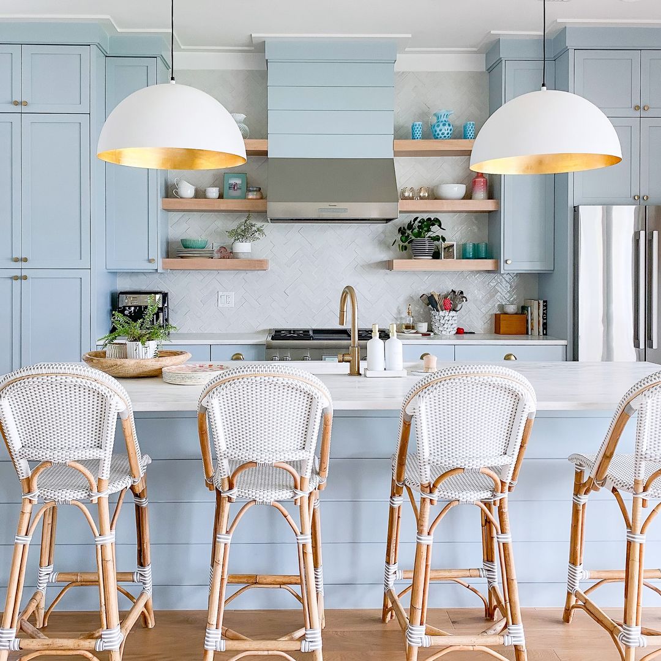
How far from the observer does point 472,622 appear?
2404mm

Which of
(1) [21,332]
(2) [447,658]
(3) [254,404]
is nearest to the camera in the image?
(3) [254,404]

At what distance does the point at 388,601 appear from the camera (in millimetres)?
2379

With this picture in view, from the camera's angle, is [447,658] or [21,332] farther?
[21,332]

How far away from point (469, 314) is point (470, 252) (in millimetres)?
476

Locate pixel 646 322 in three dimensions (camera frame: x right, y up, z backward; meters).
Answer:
(1.89, 0.05, -3.98)

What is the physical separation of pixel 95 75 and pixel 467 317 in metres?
2.93

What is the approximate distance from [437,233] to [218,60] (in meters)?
1.96

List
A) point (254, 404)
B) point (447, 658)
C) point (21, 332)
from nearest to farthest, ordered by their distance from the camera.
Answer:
point (254, 404), point (447, 658), point (21, 332)

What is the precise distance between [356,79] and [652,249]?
2.13m

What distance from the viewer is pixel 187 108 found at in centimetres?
205

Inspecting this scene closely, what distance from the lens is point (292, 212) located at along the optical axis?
4.27 meters

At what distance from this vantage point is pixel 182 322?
4.77 metres

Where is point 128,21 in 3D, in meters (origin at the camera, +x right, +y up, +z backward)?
(-1.24, 1.89, -4.09)

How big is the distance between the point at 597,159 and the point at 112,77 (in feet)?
10.2

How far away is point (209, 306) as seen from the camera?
4.77 metres

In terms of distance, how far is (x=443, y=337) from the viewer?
14.5 feet

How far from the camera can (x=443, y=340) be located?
166 inches

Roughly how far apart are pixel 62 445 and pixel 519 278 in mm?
3676

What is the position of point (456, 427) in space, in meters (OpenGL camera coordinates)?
(0.36, -0.27, -1.88)

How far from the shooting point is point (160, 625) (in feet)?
7.76

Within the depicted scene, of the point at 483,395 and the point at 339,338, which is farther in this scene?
the point at 339,338

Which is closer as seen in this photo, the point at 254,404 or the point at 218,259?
the point at 254,404
